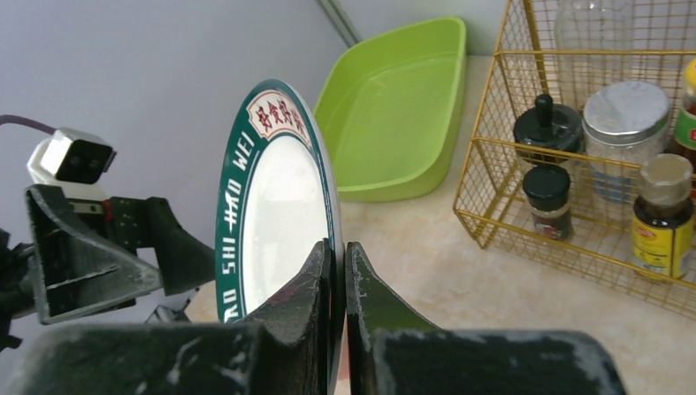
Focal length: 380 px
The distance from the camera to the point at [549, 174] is 351 millimeters.
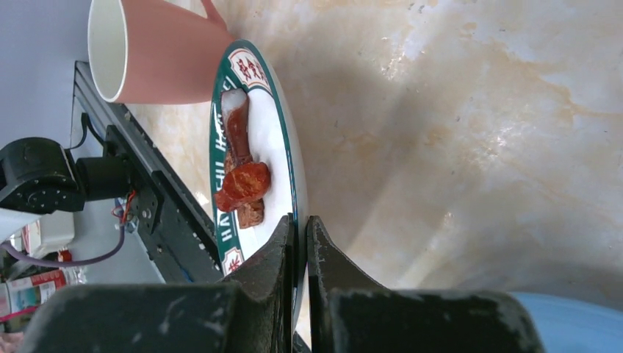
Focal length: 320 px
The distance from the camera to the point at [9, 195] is 352 millimeters.
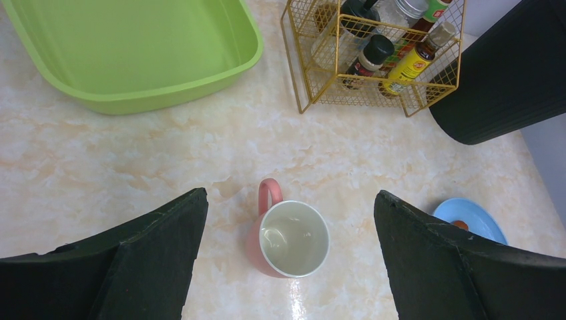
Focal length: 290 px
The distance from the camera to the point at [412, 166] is 555 millimeters.
